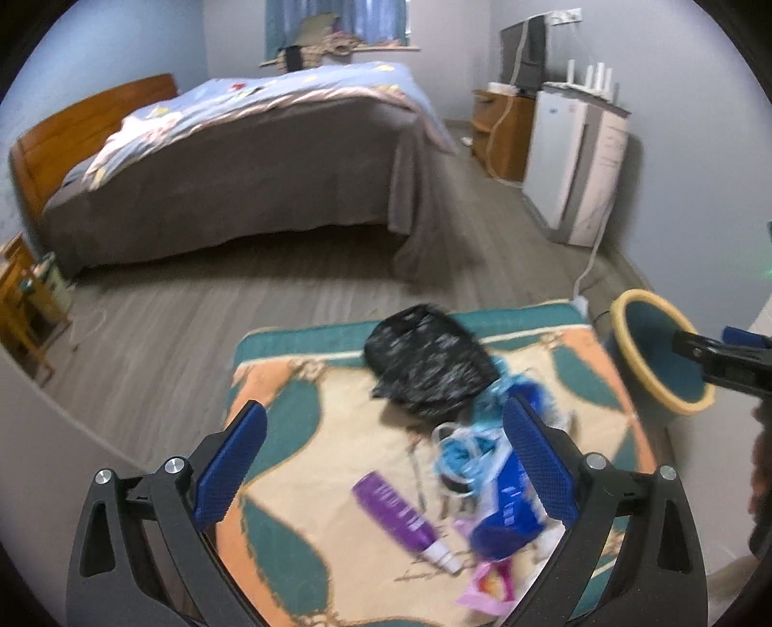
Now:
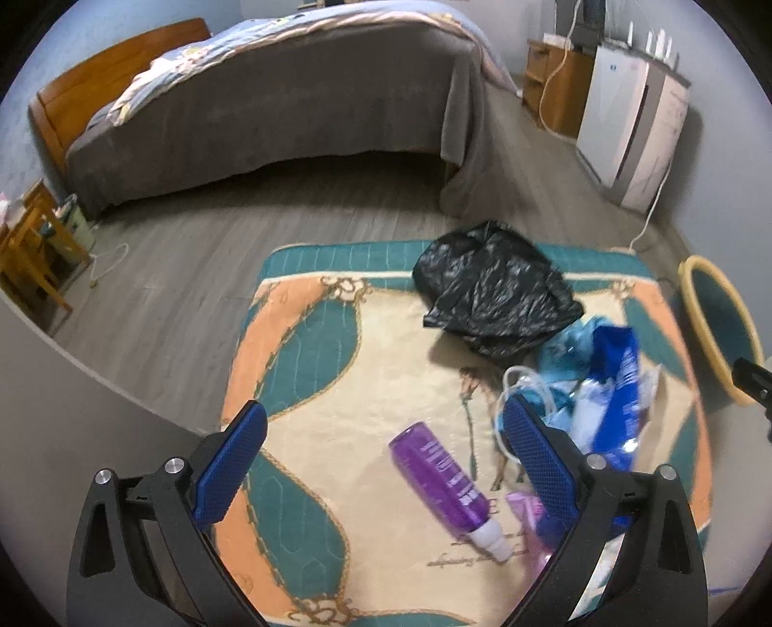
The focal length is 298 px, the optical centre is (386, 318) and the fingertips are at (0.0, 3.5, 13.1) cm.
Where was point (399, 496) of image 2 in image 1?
[365, 528]
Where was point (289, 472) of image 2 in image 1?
[278, 516]
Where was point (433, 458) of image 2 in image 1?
[385, 497]
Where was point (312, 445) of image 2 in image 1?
[294, 494]
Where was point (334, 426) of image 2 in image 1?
[309, 479]
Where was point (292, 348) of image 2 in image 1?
[270, 420]
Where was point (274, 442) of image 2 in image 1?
[264, 494]
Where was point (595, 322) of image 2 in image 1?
[513, 380]
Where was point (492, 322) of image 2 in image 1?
[426, 390]
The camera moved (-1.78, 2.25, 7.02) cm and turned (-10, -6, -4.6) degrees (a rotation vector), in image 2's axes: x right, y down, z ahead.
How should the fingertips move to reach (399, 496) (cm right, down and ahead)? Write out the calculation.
Same point in image 1: (365, 528)
Lens distortion: too large to triangulate
Depth by eye ~ 19.3 cm
Right of the camera ~ 0.9 cm
Down from the camera ~ 13.2 cm
Offset = (right, down, depth) - fingertips = (0.9, 13.2, 19.3) - (0.0, 3.5, 13.1) = (0.9, 9.7, 6.2) cm
Would the fingertips close on that exact spot? no
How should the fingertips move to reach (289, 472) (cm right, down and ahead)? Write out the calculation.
Same point in image 1: (278, 516)
Lens distortion: too large to triangulate
Depth by eye ~ 20.3 cm
Right of the camera ~ -7.7 cm
Down from the camera ~ 12.1 cm
Offset = (right, down, depth) - fingertips = (-7.7, 12.1, 20.3) - (0.0, 3.5, 13.1) = (-7.7, 8.6, 7.2) cm
Would the fingertips close on that exact spot? no
